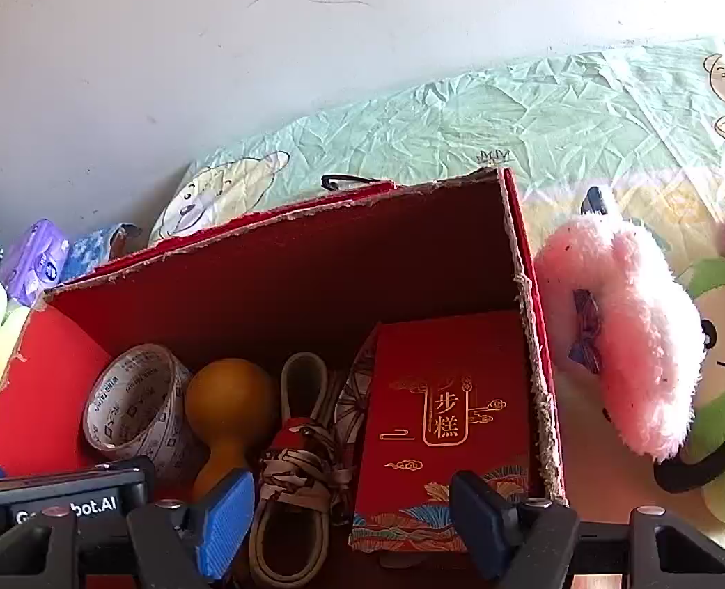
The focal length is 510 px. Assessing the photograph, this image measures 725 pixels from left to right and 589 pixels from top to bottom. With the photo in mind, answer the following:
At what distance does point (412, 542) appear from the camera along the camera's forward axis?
209 mm

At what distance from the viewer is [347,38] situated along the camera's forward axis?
0.55m

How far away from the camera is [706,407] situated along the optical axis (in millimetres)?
186

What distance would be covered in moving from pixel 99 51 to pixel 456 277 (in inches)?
22.21

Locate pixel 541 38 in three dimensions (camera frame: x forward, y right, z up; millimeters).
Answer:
(523, 204, 299)

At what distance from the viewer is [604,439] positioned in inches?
9.83

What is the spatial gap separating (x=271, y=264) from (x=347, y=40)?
0.39 m

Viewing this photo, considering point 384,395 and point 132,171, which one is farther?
point 132,171

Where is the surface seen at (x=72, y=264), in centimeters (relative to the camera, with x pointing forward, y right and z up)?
(63.6, -39.8, 5.0)

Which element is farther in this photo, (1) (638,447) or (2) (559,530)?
(1) (638,447)

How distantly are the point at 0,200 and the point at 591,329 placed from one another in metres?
0.90

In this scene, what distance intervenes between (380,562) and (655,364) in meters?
0.17

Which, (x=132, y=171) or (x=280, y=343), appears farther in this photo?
(x=132, y=171)

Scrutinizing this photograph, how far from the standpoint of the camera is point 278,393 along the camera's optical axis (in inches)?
11.81

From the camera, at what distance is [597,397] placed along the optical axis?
0.27m

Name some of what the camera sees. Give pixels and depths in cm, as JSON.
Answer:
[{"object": "pink plush", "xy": [620, 332], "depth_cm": 17.6}, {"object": "red cardboard box", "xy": [526, 290], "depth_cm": 16.7}, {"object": "green bear-print sheet", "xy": [599, 116], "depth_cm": 43.5}, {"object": "pale looped strap", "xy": [296, 457], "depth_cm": 25.0}, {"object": "red gift box", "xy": [442, 429], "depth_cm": 24.2}]

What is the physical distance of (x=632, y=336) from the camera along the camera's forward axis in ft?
0.55

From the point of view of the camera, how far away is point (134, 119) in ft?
2.06
